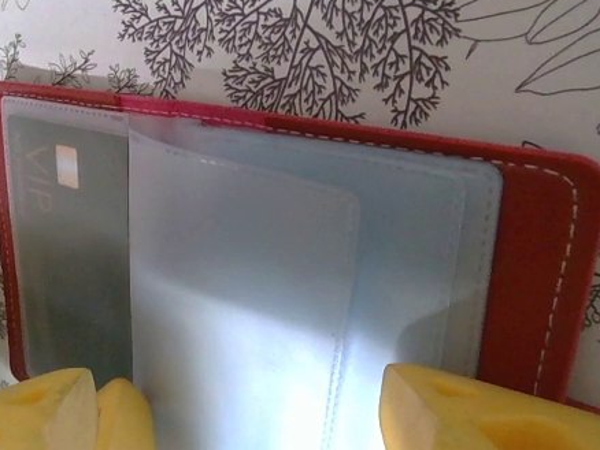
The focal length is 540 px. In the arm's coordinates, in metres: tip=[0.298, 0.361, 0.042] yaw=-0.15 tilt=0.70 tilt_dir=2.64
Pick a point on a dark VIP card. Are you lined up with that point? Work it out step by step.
Dark VIP card: pixel (69, 173)
Spot straight below the gripper: (297, 346)
Offset right in the image ≈ -0.069 m
Offset up in the image ≈ 0.028 m
Image right, in the arm's axes = (cos(yaw), sin(yaw)) = (cos(-0.15), sin(-0.15)) = (0.989, -0.149)
Image up, in the arm's axes = (-sin(yaw), cos(yaw)) = (0.149, 0.989)
Move = offset right × image right + offset up × image up = -0.069 × (0.989, -0.149) + 0.028 × (0.149, 0.989) = (-0.064, 0.038) m
Target = tip + move = (0.298, 0.361) + (-0.064, 0.038) = (0.234, 0.399) m
Distance to move = √((-0.064)² + 0.038²) = 0.074 m
Lined up (within 0.02 m)? 0.074 ≥ 0.02, so no
